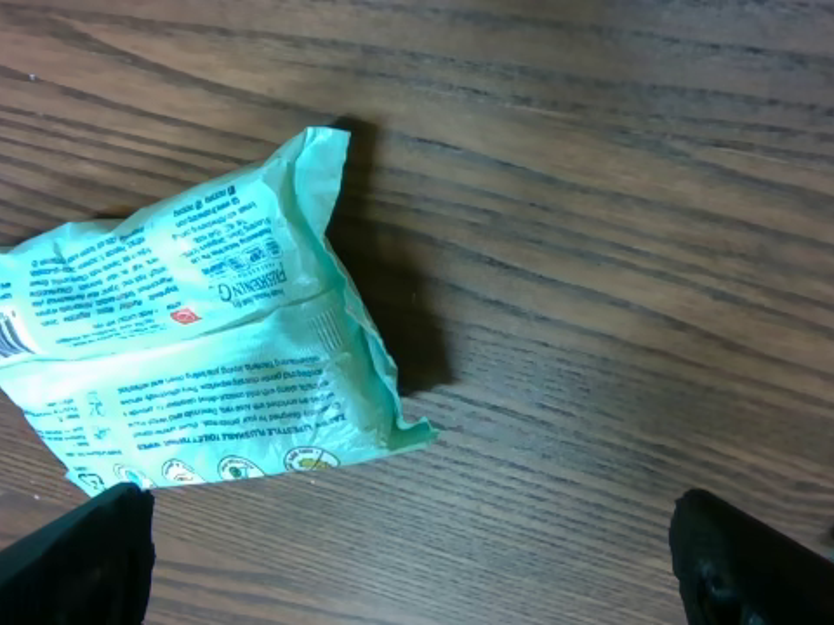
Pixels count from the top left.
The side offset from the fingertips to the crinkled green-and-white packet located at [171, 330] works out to 5.8 centimeters to the left.
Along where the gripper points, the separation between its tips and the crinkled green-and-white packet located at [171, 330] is 4.2 centimeters.
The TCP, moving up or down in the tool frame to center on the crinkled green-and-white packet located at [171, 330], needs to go 1.3 centimeters up.
